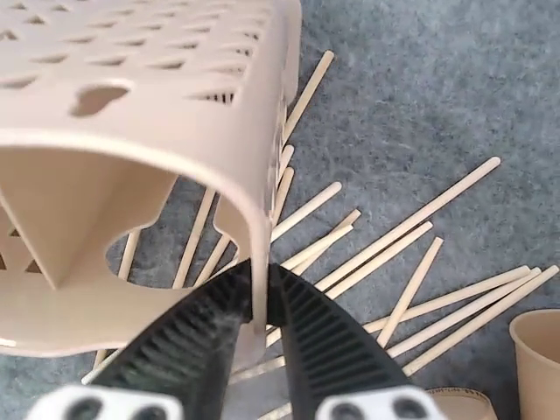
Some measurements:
Q1. Along the viewing direction, how far away is the spot at pixel [367, 19], in mm? A rough figure will do. Don't use digits.
A1. two hundred twenty-nine millimetres

Q2. Give me the range from the camera to the spot at pixel [448, 20]. [mm] A rough figure will do. Don't use digits.
A2. two hundred twenty-seven millimetres

Q3. Is it the spot at pixel [367, 380] or the spot at pixel [385, 202] that's closer to the camera?
A3. the spot at pixel [367, 380]

Q4. camera distance: the spot at pixel [430, 188] less than the spot at pixel [352, 328]? Reply YES or NO.
A4. NO

Q5. Based on this photo, what's the distance between the spot at pixel [430, 188] and the spot at pixel [367, 19], in mm? A rough figure will do. Don't use digits.
A5. one hundred five millimetres

Q6. So how far away from us is the spot at pixel [347, 343] in this picture, in mm? A rough figure will do. Don't use digits.
A6. ninety-four millimetres

Q7. how far is it the spot at pixel [352, 328] to the spot at pixel [347, 343]
[mm] A rough figure will do. Don't use digits.
A7. six millimetres

Q8. I want to know how far the spot at pixel [448, 20] is from the spot at pixel [367, 380]. [mm] A rough figure will do. Don't use digits.
A8. two hundred eighteen millimetres

